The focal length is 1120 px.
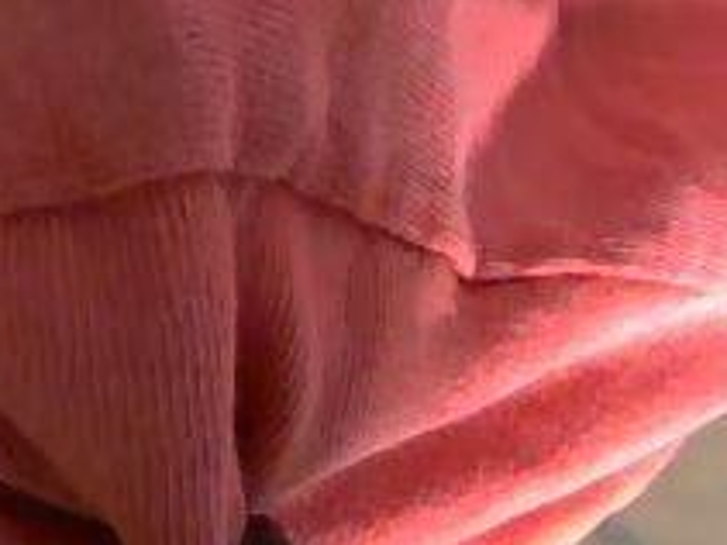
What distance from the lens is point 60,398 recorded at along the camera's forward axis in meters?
0.090

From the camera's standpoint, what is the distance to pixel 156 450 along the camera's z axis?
8.9cm

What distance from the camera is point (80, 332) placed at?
91mm

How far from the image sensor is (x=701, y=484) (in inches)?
10.36

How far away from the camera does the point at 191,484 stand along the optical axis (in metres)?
0.089

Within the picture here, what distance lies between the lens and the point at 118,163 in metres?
0.095

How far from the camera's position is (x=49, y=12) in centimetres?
9.9

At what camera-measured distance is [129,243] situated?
93mm
